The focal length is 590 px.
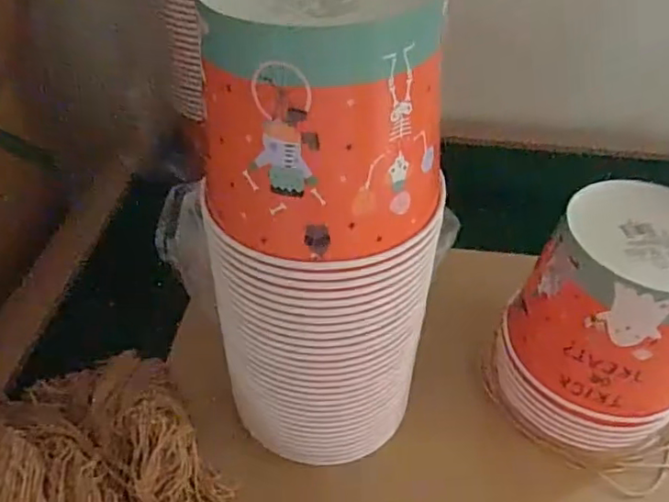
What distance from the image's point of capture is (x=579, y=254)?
431 millimetres

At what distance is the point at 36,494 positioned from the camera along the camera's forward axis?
0.385 m

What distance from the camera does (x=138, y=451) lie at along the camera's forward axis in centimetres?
44.8

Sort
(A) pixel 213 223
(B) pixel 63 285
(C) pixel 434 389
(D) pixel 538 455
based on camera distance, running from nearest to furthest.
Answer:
(A) pixel 213 223 < (D) pixel 538 455 < (C) pixel 434 389 < (B) pixel 63 285

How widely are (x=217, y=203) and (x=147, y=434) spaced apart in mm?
211

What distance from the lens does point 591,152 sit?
32.82 inches

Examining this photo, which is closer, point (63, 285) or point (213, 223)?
point (213, 223)

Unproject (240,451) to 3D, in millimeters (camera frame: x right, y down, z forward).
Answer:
(-95, 202, 592)

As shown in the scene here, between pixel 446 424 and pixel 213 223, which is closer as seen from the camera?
pixel 213 223

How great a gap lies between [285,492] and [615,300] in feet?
1.208

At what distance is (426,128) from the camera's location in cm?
32.2

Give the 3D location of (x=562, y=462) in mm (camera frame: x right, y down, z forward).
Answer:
(200, 185, 517)

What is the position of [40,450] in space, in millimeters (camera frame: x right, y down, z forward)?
(-212, 143, 421)

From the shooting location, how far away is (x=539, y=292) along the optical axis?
0.481 meters

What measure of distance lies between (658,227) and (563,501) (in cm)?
24.8

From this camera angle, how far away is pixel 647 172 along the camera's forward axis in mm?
799

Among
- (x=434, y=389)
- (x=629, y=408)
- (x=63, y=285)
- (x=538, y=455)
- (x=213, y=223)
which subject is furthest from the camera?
(x=63, y=285)

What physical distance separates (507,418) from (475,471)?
6.0 cm

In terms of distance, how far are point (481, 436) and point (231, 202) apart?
1.186 feet

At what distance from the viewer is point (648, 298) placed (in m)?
0.403

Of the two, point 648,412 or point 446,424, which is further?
point 446,424

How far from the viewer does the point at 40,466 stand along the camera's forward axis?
406 millimetres
